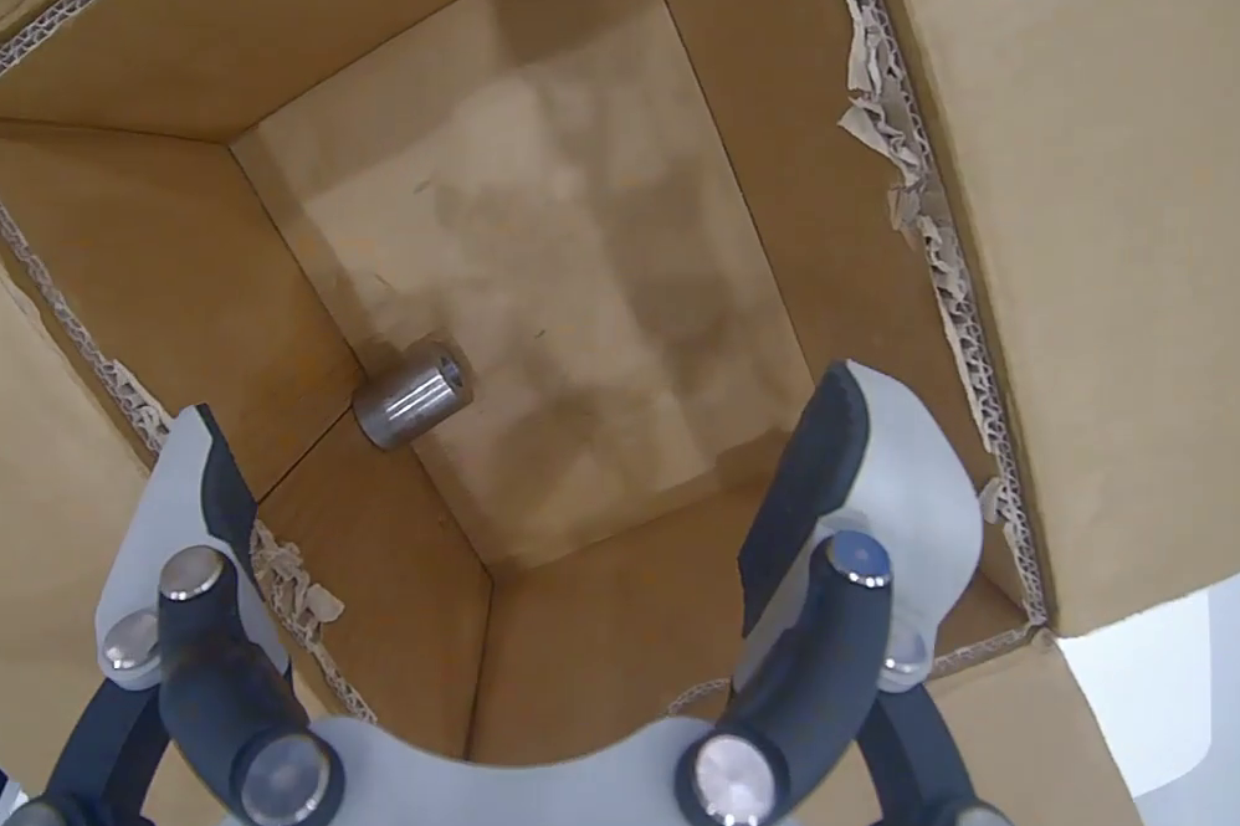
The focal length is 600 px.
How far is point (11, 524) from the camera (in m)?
0.179
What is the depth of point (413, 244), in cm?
30.9
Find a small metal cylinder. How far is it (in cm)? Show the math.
Position in the image: (414, 406)
Edges: (362, 427), (466, 358)
Span in the image = √((466 - 362)² + (427 - 358)²) = 125 px
Physical span ≈ 6.4 cm
Distance from the camera = focal length × physical span / span in the image = 600 × 6.4 / 125 = 30.7 cm
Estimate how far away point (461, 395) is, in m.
0.308
